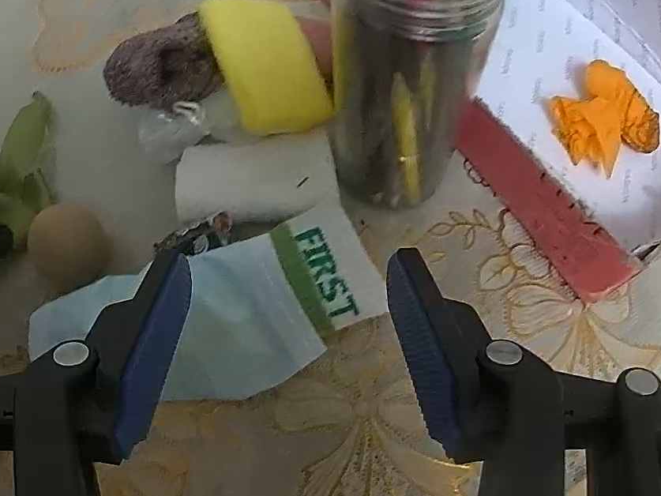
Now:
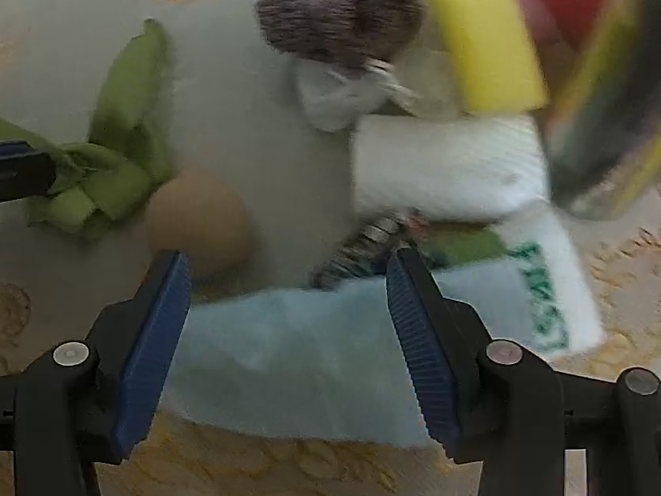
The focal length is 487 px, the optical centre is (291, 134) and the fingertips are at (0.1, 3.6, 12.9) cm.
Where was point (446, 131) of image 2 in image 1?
[250, 151]
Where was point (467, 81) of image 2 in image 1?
[242, 111]
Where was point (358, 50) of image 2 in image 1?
[169, 96]
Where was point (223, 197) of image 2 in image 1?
[86, 222]
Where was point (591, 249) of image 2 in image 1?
[396, 233]
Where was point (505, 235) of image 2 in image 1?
[294, 225]
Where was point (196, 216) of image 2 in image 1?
[64, 239]
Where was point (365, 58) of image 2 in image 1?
[174, 102]
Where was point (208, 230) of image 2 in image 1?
[74, 249]
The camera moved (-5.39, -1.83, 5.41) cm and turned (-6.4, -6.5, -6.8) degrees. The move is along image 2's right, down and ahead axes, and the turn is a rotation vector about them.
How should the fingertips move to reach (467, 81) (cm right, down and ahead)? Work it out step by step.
In image 1: (242, 111)
Lens distortion: small
With the camera's turn undone = (242, 111) rotated by (6.4, 6.5, 6.8) degrees = (303, 54)
Shift in x = 303 - 467 = -164 px
Pixels from centre = 303 - 291 = 12 px
Depth = (focal length * move right - pixels from centre * move ahead) / shift = (487 * (-5.39) - 12 * 5.41) / (-164) = (-2624.93 - 64.92) / (-164) = -2689.85 / (-164) = 16.4 cm
Right of the camera ≈ 6.2 cm
Down from the camera ≈ -1.9 cm
Offset = (right, down, depth) - fingertips = (6.2, -1.9, 16.4) - (0.1, 3.6, 12.9) = (6.1, -5.5, 3.5) cm
Between the fingers? no
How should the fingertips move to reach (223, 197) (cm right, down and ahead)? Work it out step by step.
In image 1: (86, 222)
Lens distortion: too large to triangulate
Depth ≈ 16.9 cm
Right of the camera = (x - centre x) * depth / focal length = (223 - 291) * 16.9 / 487 = -2.4 cm
Down from the camera = (y - centre y) * depth / focal length = (197 - 134) * 16.9 / 487 = 2.2 cm
Offset = (right, down, depth) - fingertips = (-2.4, 2.2, 16.9) - (0.1, 3.6, 12.9) = (-2.5, -1.4, 4.0) cm
Between the fingers? no
